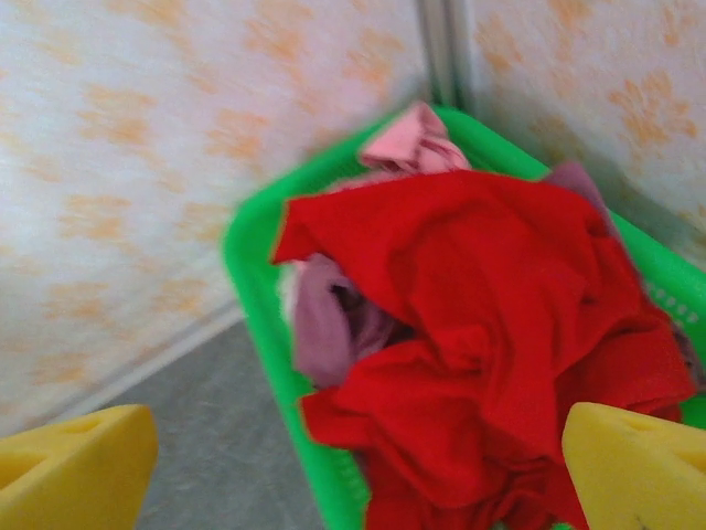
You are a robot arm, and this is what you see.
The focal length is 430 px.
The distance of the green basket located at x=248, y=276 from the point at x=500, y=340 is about 22.8 cm.
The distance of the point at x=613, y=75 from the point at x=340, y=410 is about 27.2 cm.
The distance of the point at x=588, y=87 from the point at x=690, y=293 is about 14.9 cm.
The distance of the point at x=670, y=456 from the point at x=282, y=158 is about 39.4 cm.
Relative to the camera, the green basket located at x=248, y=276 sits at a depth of 37.3 cm.
